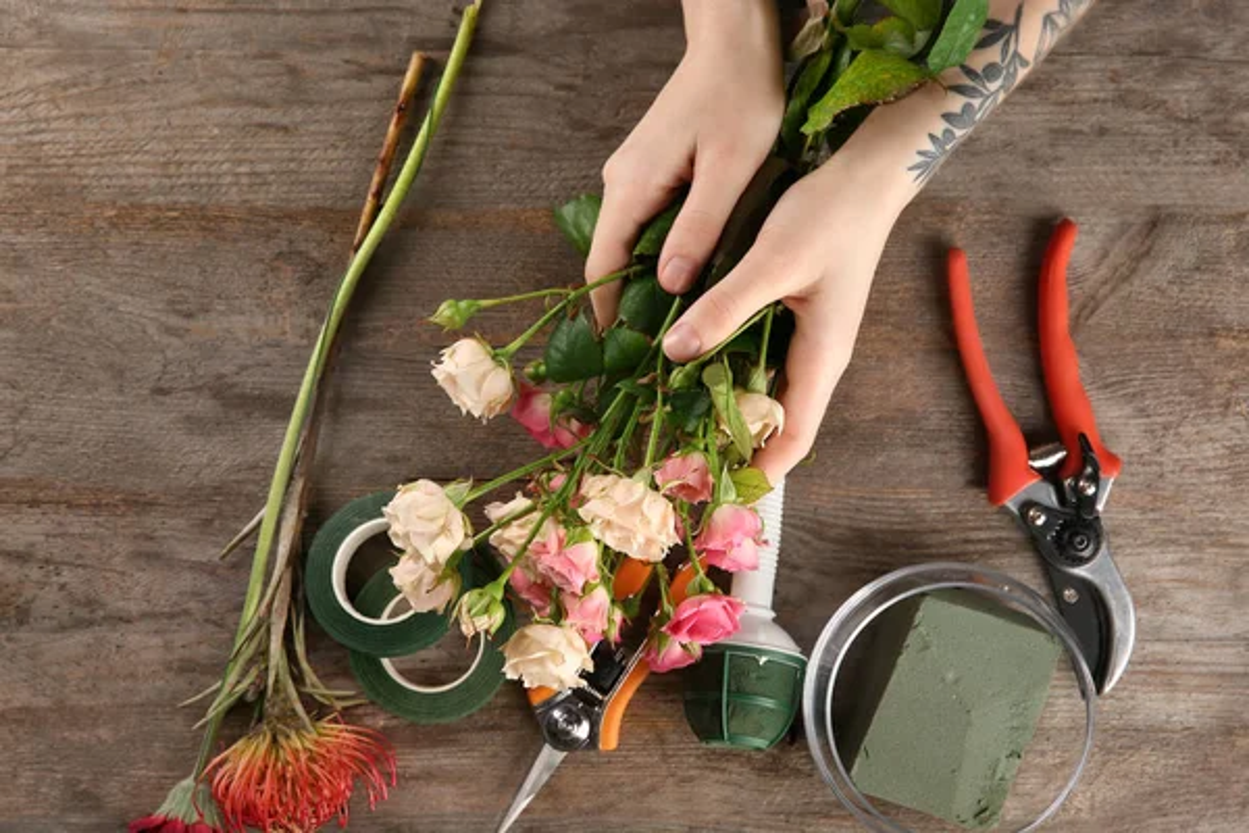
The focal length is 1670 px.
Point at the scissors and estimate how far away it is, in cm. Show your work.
Position in the image: (1056, 469)
Edge pixels: (956, 248), (1110, 686)
Span in pixels = √((1110 − 956)² + (686 − 248)²) = 464 px
Actual span ≈ 21.9 cm
Distance = focal length × actual span ÷ span in pixels = 1670 × 21.9 ÷ 464 = 78.8 cm
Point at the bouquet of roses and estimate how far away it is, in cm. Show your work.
Position in the image: (598, 473)
Edge pixels: (515, 673), (669, 215)
Span in pixels = √((669 − 515)² + (673 − 215)²) = 483 px
Actual span ≈ 18.0 cm
Distance = focal length × actual span ÷ span in pixels = 1670 × 18.0 ÷ 483 = 62.2 cm
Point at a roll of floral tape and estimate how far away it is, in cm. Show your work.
Position in the image: (419, 694)
Edge pixels: (352, 652), (494, 694)
Span in pixels = √((494 − 352)² + (694 − 652)²) = 148 px
Actual span ≈ 6.9 cm
Distance = focal length × actual span ÷ span in pixels = 1670 × 6.9 ÷ 148 = 77.9 cm
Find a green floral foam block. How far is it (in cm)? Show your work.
Position in the image: (952, 707)
Edge pixels: (916, 809), (987, 600)
Span in pixels = √((987 − 916)² + (809 − 600)²) = 221 px
Actual span ≈ 10.0 cm
Distance = focal length × actual span ÷ span in pixels = 1670 × 10.0 ÷ 221 = 75.6 cm
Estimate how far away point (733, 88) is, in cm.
69.5
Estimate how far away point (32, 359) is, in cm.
80.1
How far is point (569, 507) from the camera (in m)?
0.614
